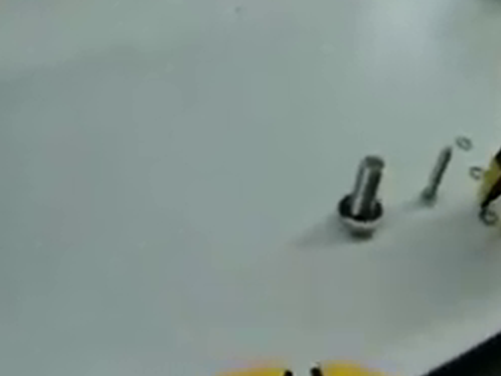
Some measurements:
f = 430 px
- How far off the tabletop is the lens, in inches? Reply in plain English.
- It's 10.7 inches up.
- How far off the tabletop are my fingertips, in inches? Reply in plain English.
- I'd estimate 5.9 inches.
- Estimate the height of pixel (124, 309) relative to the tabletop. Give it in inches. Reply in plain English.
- It's 0.0 inches up.
